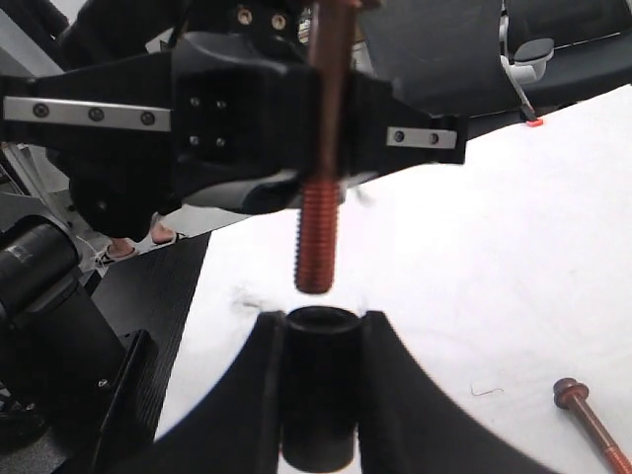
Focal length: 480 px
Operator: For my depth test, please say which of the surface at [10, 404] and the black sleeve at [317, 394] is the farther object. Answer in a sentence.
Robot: Of the surface at [10, 404] and the black sleeve at [317, 394], the camera is farther from the surface at [10, 404].
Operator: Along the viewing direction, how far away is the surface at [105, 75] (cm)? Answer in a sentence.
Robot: The estimated depth of the surface at [105, 75] from the camera is 13.6 centimeters.
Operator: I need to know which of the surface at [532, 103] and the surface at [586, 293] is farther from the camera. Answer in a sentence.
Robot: Between the surface at [532, 103] and the surface at [586, 293], the one lying at greater depth is the surface at [532, 103].
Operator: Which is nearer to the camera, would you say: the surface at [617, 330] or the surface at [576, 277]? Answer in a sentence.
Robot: Looking at the surface at [617, 330] and the surface at [576, 277], what sits nearer the lens is the surface at [617, 330].
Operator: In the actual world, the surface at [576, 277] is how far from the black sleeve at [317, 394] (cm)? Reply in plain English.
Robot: Straight-line distance, the surface at [576, 277] to the black sleeve at [317, 394]: 34.3 centimeters.
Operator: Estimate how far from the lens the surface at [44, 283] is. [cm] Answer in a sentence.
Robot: The surface at [44, 283] lies at roughly 38.6 centimeters from the camera.
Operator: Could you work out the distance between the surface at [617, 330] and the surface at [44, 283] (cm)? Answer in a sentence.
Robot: Between the surface at [617, 330] and the surface at [44, 283], the distance is 42.1 centimeters.
